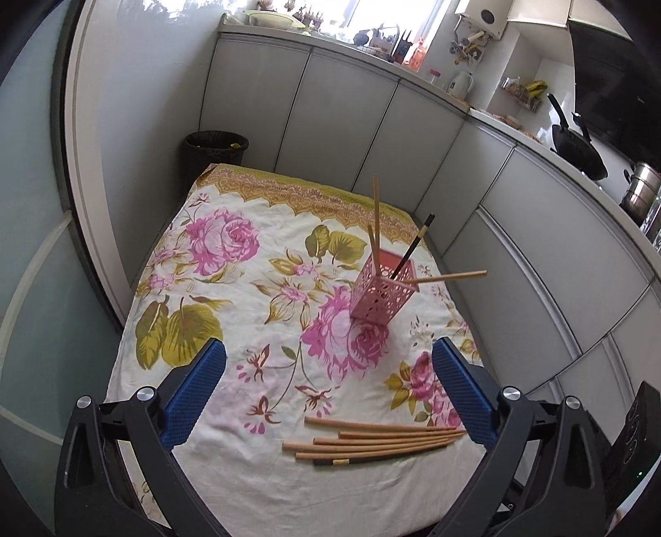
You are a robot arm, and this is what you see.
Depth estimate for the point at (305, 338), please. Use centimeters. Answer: 35 cm
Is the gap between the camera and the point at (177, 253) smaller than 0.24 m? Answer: No
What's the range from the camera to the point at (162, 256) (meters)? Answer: 0.35 m
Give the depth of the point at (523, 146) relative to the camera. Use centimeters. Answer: 67 cm
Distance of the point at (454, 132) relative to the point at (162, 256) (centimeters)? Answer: 131 cm
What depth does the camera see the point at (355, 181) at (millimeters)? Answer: 1216 mm
